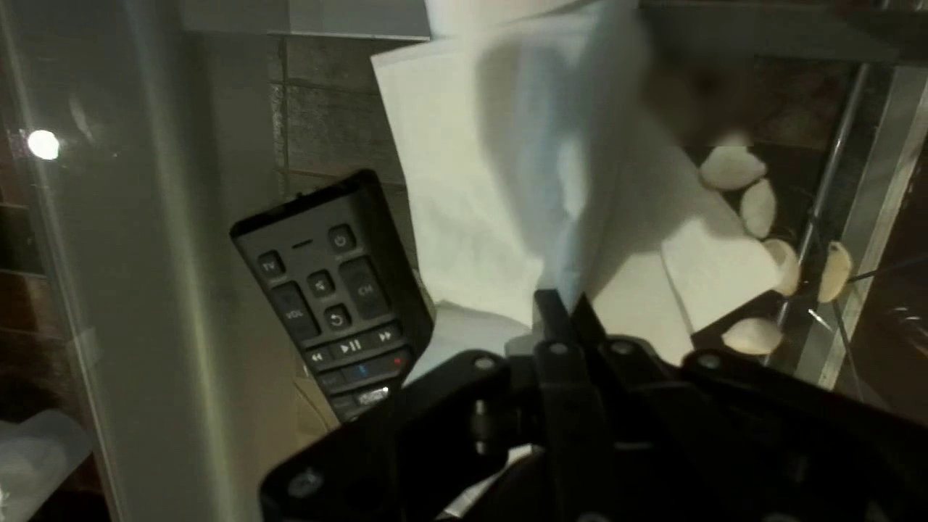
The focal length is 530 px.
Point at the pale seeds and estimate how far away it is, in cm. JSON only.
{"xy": [759, 209], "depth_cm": 19.3}
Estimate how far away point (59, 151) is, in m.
0.208
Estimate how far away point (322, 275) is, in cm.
17.3
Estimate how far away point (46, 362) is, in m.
1.241
